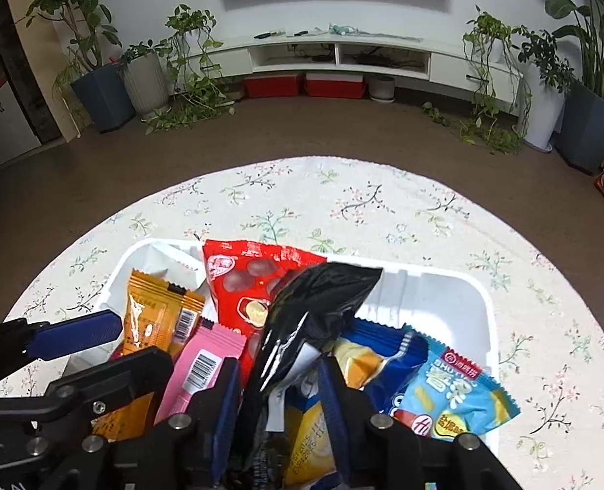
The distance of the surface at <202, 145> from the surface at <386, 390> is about 149.6 centimetres.
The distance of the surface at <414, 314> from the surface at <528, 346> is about 10.1 centimetres.
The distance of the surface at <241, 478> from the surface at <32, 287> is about 34.0 centimetres.
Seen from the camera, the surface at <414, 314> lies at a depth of 19.1 centimetres.
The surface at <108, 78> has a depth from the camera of 153.4 centimetres.
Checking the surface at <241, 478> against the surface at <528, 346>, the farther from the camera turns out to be the surface at <528, 346>.
